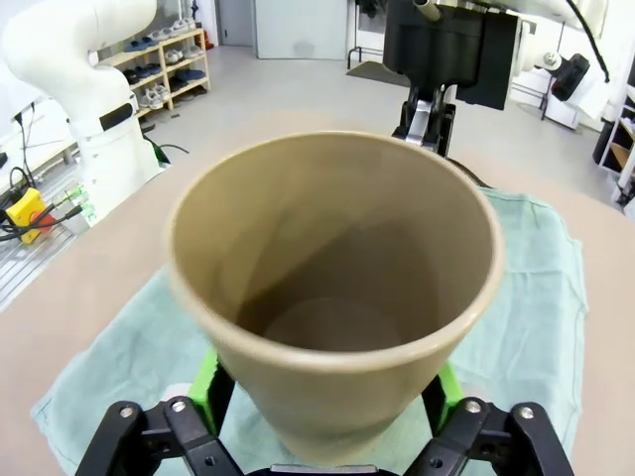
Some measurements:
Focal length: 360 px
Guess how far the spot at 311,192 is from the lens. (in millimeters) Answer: 125 millimeters.
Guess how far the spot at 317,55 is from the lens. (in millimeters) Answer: 3645 millimeters.
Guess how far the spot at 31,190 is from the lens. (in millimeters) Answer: 510 millimeters.
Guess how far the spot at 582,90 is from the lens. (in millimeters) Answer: 172 millimeters.
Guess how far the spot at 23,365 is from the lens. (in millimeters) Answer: 215 millimeters.
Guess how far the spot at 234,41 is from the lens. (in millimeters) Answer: 4220 millimeters.
